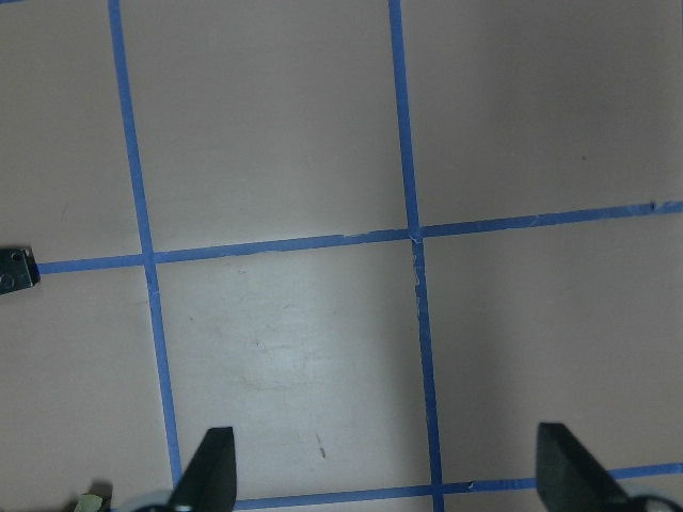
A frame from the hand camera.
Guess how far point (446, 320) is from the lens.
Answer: approximately 44 centimeters
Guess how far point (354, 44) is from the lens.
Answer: approximately 42 centimeters
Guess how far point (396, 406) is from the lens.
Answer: approximately 45 centimeters
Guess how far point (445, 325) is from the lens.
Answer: approximately 44 centimeters
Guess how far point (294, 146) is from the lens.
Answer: approximately 43 centimeters
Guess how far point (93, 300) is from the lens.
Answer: approximately 45 centimeters
